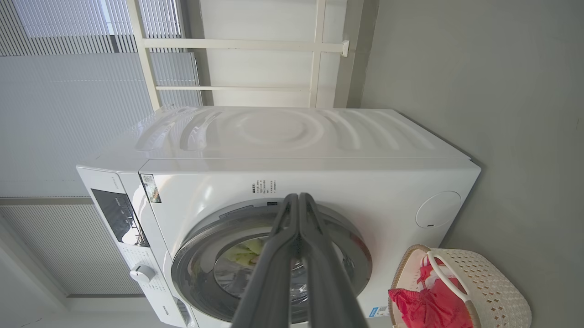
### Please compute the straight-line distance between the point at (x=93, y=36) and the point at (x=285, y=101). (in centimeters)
86.3 centimeters.

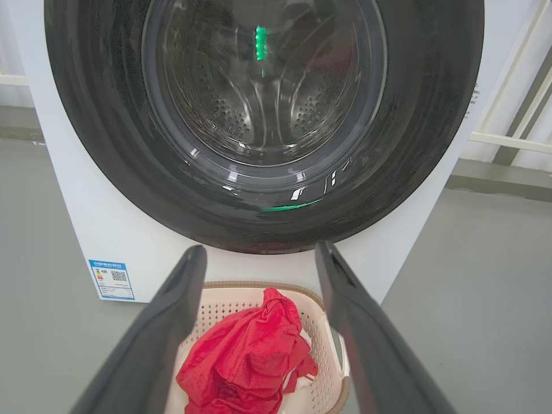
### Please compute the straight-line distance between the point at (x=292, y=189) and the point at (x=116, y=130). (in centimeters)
23.9 centimeters.

